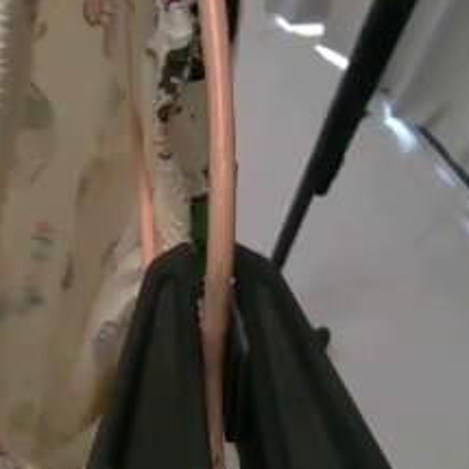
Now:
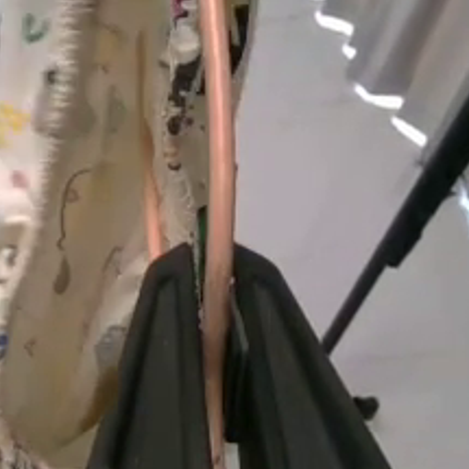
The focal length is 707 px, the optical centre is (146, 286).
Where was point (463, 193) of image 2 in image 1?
[386, 112]
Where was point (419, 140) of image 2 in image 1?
[342, 64]
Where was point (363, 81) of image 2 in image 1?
[282, 12]
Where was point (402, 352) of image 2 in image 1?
[348, 279]
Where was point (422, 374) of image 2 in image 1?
[369, 298]
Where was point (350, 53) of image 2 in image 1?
out of view
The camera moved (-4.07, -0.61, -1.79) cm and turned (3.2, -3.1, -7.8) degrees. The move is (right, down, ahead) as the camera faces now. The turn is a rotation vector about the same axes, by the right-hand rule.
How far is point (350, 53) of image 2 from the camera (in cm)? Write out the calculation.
In image 1: out of view, so can't triangulate
Depth by eye ≈ 218.5 cm
